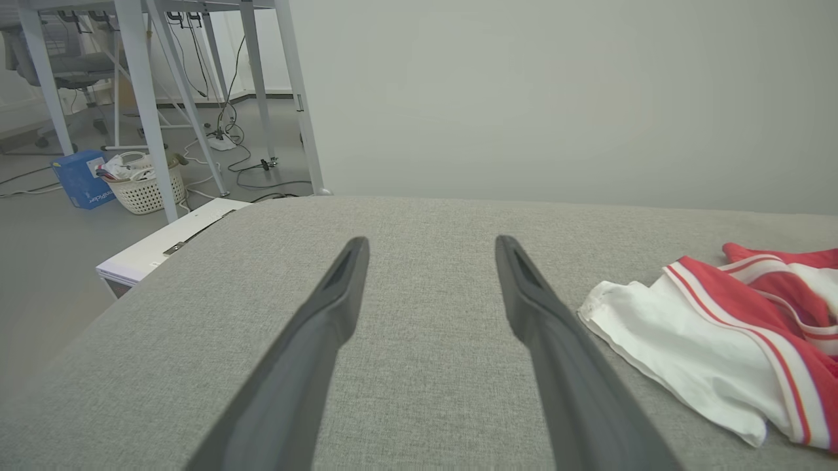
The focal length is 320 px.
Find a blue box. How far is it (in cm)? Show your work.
Position in the image: (86, 187)
Endpoints: (75, 153), (92, 208)
Span in the image = sqrt((92 - 75)^2 + (208 - 153)^2) = 58 px
True span ≈ 21.4 cm
Depth = focal length * true span / span in the image = 320 * 21.4 / 58 = 118.1 cm
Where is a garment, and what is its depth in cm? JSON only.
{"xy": [725, 331], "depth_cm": 20.6}
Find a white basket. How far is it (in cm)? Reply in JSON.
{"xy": [138, 193], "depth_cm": 111.9}
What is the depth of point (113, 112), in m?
1.939
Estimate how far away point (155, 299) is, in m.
0.297
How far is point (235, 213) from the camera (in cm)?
45.9
